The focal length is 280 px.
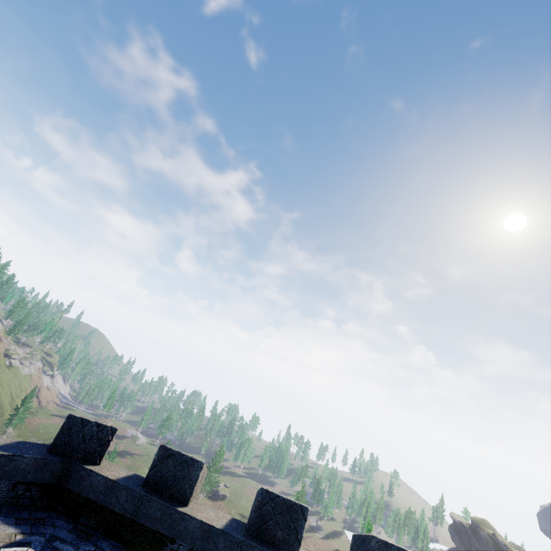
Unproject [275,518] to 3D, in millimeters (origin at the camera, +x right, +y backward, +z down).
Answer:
(-11, -7070, 6242)

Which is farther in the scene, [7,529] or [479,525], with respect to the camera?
[479,525]

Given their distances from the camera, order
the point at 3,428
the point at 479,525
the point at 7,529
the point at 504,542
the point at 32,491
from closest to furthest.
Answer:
the point at 7,529 → the point at 32,491 → the point at 3,428 → the point at 504,542 → the point at 479,525

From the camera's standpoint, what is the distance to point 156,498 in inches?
275

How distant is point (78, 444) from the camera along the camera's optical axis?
24.4ft

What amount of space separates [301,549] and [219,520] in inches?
90.5

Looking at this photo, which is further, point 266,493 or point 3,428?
point 3,428

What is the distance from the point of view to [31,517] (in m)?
6.39

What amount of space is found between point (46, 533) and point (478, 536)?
110 metres

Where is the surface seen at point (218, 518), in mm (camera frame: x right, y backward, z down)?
(-1492, -7180, 6338)

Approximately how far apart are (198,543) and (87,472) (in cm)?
335

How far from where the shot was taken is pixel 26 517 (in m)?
6.34

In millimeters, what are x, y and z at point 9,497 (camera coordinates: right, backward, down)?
(-6234, -6445, 5186)

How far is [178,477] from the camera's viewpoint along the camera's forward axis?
7387mm

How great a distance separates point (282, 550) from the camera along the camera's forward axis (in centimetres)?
683

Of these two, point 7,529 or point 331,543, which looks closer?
point 7,529

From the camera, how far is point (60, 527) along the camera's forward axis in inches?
253

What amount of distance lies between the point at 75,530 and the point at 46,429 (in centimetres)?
10311

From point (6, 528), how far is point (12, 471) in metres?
1.11

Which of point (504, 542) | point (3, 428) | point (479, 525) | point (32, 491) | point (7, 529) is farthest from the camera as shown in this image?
point (479, 525)

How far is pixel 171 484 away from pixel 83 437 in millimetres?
2739

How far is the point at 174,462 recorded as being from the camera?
7.51 m

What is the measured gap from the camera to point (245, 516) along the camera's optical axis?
77875mm
